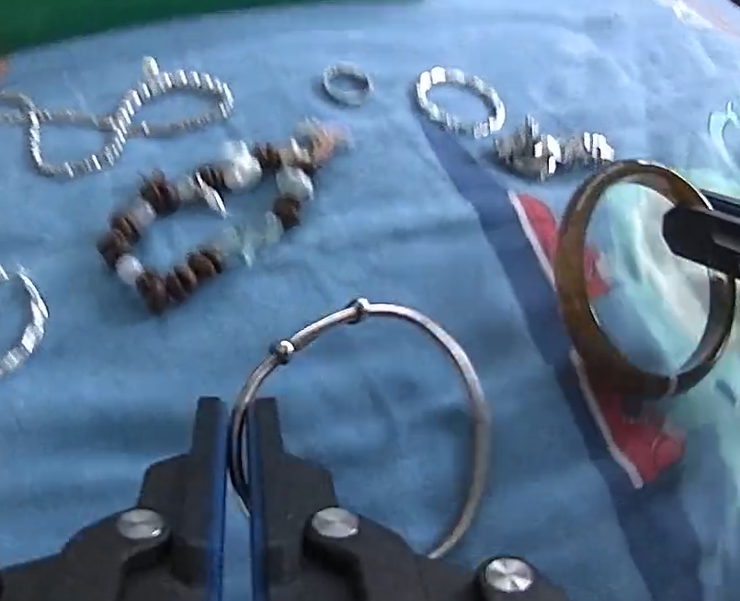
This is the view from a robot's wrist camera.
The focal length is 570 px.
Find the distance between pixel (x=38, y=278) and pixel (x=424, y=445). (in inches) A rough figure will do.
5 inches
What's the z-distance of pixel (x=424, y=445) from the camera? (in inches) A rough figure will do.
Estimated at 6 inches.
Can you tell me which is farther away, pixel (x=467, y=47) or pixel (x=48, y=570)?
It would be pixel (x=467, y=47).
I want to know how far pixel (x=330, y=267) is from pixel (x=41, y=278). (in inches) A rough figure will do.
Roughly 4 inches in a straight line.
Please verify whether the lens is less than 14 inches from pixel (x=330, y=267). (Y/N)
Y
